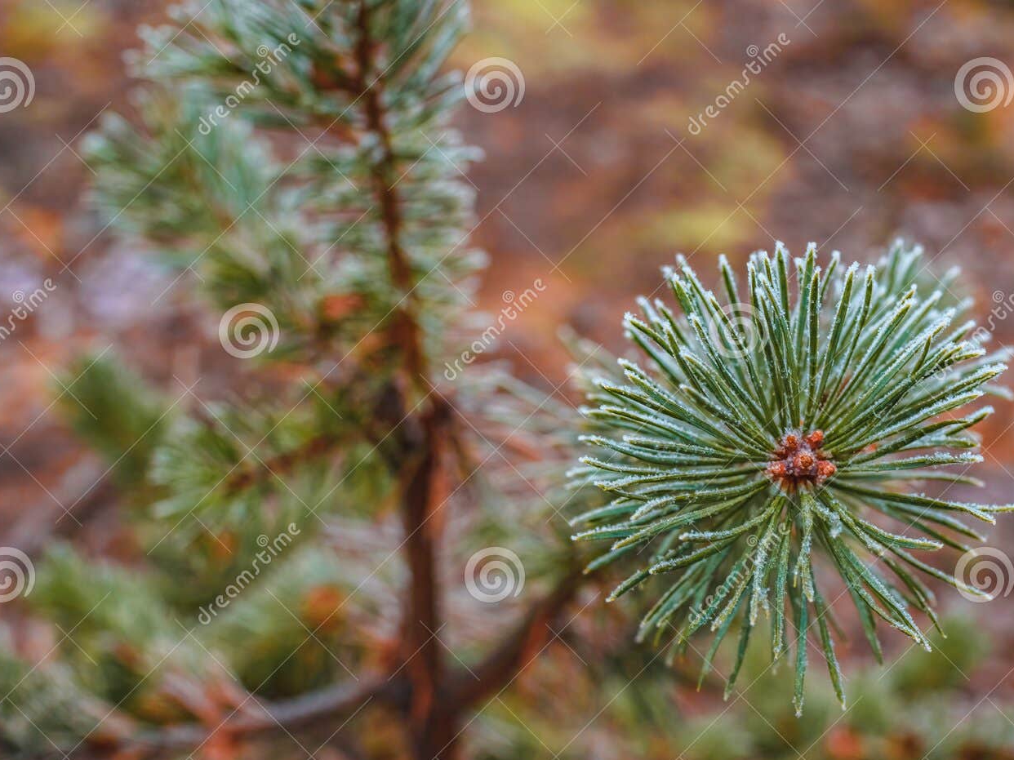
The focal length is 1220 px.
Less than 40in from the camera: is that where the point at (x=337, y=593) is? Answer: Yes.
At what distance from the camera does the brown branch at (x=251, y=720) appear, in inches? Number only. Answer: 15.5
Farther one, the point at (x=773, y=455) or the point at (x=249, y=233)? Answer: point at (x=249, y=233)
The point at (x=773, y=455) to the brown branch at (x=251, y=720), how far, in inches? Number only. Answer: 8.6
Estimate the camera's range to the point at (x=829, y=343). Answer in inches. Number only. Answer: 10.0
